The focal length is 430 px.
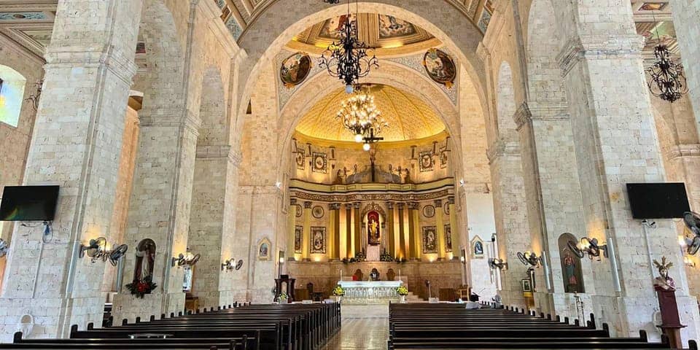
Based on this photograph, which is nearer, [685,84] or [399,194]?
[685,84]

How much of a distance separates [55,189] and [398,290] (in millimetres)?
14340

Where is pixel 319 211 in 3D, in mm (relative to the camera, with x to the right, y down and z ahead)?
(-1852, 2254, 26250)

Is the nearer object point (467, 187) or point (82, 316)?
point (82, 316)

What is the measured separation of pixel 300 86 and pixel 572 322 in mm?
15032

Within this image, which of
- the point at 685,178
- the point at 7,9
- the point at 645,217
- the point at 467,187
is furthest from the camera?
the point at 467,187

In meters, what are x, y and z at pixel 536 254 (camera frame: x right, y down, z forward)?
(4.19, 1.78, 9.64)

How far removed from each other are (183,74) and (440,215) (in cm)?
1799

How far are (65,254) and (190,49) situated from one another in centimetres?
606

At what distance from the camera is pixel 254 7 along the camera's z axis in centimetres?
1465

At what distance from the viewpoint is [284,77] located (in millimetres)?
19516

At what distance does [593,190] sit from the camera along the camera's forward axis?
22.1 feet

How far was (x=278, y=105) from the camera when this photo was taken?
64.0 feet

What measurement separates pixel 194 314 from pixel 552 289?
7.53 m

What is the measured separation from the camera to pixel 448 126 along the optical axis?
19688mm

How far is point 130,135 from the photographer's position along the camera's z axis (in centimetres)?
1773

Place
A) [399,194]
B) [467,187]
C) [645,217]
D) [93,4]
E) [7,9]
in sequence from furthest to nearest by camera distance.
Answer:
[399,194]
[467,187]
[7,9]
[93,4]
[645,217]

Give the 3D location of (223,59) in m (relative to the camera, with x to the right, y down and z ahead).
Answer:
(-3.86, -3.53, 13.10)

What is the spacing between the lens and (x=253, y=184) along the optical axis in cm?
1928

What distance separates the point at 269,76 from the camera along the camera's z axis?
19.0 meters

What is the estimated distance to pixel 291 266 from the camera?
23.6 meters

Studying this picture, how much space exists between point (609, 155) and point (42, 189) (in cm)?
858

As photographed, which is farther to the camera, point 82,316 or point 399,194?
point 399,194
